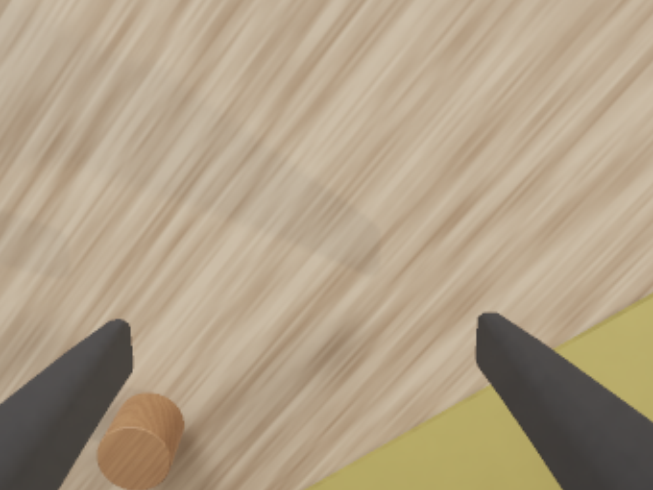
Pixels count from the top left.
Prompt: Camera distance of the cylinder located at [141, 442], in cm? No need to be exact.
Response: approx. 18 cm

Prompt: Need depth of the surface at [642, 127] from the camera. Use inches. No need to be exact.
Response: approx. 7 in

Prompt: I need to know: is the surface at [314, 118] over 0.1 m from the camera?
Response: yes

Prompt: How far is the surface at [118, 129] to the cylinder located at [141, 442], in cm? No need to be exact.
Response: approx. 10 cm

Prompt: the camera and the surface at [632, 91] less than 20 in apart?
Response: yes

